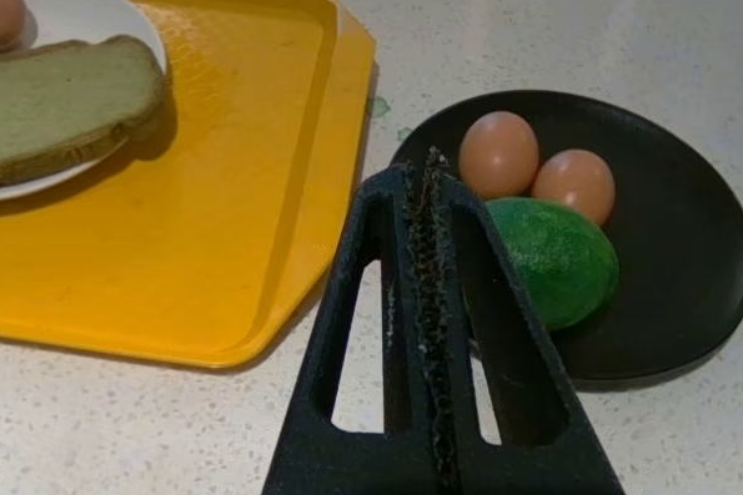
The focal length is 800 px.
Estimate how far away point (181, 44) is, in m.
0.534
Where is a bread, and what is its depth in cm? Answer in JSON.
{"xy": [30, 111], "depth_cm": 45.2}
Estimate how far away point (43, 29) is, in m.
0.517
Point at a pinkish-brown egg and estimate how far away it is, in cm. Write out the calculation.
Pixel: (575, 182)
Edges: (543, 166), (615, 197)
Span in the image = √((615 − 543)² + (197 − 166)²) = 78 px
True span ≈ 4.0 cm
Depth = focal length × true span / span in the image = 800 × 4.0 / 78 = 41.0 cm
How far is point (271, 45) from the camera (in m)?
0.538
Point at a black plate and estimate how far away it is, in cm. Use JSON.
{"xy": [679, 226], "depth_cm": 44.9}
